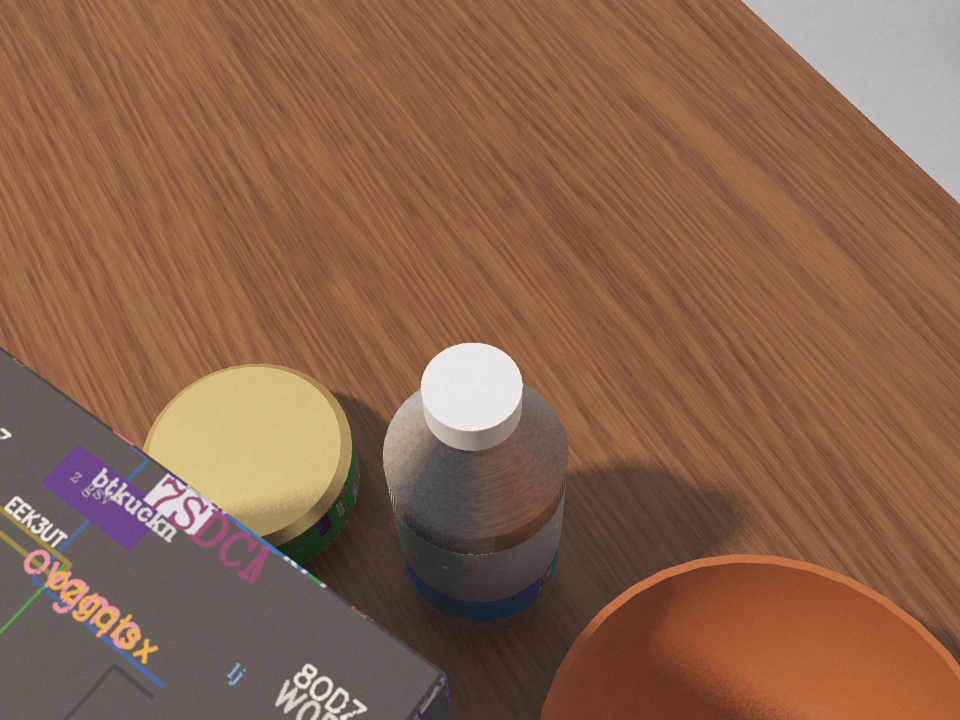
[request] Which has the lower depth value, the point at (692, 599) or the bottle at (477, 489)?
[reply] The bottle at (477, 489)
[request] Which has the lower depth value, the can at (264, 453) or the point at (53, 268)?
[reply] The can at (264, 453)
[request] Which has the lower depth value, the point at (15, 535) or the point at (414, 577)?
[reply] The point at (15, 535)
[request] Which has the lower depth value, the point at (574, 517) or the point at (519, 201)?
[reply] The point at (574, 517)
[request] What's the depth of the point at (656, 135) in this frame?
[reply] 55.9 cm
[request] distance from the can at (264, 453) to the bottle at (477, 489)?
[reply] 12.9 cm
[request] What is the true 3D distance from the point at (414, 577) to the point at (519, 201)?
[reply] 21.2 cm
